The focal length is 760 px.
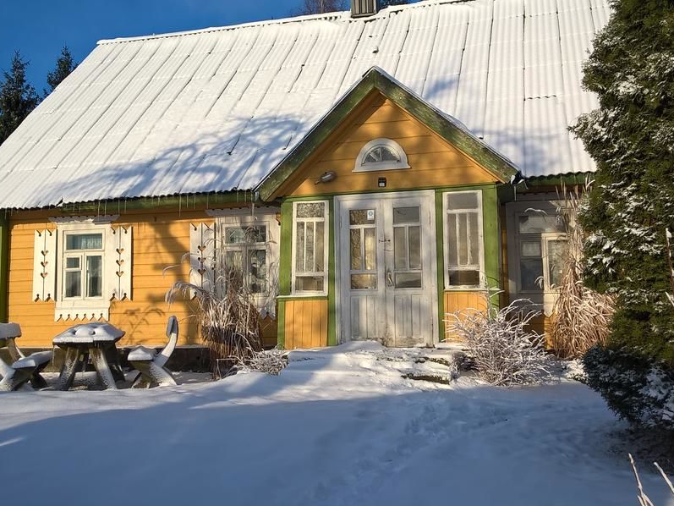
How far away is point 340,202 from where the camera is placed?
33.7 ft

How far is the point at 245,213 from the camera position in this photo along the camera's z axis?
12163 millimetres

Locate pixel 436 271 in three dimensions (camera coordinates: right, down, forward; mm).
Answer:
(1289, 234, 9862)

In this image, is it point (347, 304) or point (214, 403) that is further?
point (347, 304)

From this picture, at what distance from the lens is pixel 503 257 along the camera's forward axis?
35.4 ft

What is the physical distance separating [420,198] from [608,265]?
188 inches

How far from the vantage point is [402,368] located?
8.43 m

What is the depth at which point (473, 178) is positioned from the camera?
32.3 ft

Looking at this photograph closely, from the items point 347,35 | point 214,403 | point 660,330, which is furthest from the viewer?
point 347,35

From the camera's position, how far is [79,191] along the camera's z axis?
12415 millimetres

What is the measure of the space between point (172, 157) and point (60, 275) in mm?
2845

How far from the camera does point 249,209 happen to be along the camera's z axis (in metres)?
12.1

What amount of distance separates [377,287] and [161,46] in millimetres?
10353

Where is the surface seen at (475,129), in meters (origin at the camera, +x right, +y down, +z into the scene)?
(2.13, -1.89, 11.67)

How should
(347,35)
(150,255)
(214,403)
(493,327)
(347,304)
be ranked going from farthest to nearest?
(347,35) → (150,255) → (347,304) → (493,327) → (214,403)

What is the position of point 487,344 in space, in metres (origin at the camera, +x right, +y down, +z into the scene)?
(1.63, 1.00, 8.31)

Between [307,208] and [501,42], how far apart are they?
6.24 meters

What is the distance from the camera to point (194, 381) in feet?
34.3

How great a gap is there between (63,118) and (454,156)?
9.10 m

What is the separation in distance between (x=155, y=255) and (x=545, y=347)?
6379 millimetres

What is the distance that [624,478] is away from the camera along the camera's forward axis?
186 inches

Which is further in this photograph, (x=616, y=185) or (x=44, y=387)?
(x=44, y=387)
